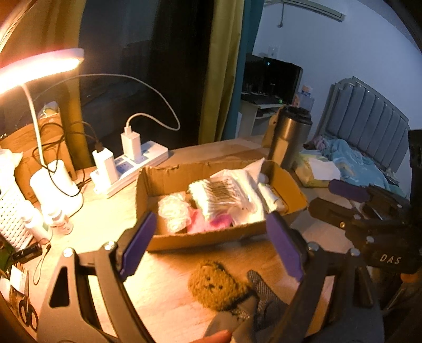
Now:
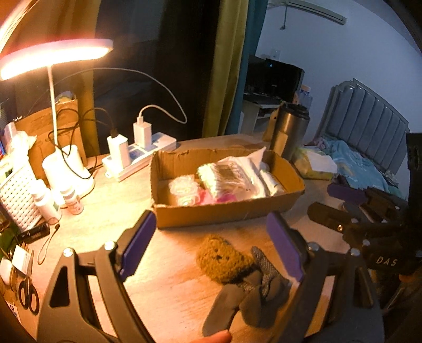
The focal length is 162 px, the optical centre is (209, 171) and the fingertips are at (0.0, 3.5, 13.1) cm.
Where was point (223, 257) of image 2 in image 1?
[216, 286]
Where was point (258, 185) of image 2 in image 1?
[255, 203]
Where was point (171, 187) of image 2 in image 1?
[159, 208]
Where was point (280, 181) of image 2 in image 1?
[280, 195]
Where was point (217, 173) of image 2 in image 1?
[210, 192]
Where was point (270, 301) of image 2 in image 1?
[266, 323]
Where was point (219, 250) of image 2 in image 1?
[212, 278]
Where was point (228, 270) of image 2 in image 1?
[220, 299]
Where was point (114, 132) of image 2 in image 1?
[99, 146]
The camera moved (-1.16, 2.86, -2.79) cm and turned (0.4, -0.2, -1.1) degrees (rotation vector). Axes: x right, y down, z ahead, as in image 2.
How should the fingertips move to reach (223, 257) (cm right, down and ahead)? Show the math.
Match in image 1: (216, 286)
Lens distortion: too large to triangulate
Depth ~ 18.2 cm
Right of the camera ~ 1.7 cm
Down from the camera ~ 10.8 cm
From the fingertips = (right, down, depth) - fingertips = (1.7, 10.8, 18.2) - (0.0, 3.5, 13.1) = (1.7, 7.3, 5.1) cm
Would closing now pinch that exact spot? no
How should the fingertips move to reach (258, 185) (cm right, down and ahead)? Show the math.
Match in image 1: (255, 203)
Lens distortion: small
With the camera's turn undone = (255, 203) rotated by (-0.4, 0.2, 1.1) degrees = (255, 205)
Parallax in y = 205 - 185 = 20 px
Pixels from centre = 205 - 171 = 34 px
Depth = (focal length * move down - pixels from centre * move ahead) / parallax = (162 * 2.86 - 34 * (-2.79)) / 20 = (463.32 - (-94.86)) / 20 = 558.18 / 20 = 27.9 cm
Right of the camera ~ 8.7 cm
Down from the camera ~ 2.6 cm
From the fingertips = (right, down, depth) - fingertips = (8.7, 2.6, 27.9) - (0.0, 3.5, 13.1) = (8.7, -0.9, 14.8) cm
Would closing now pinch that exact spot? no
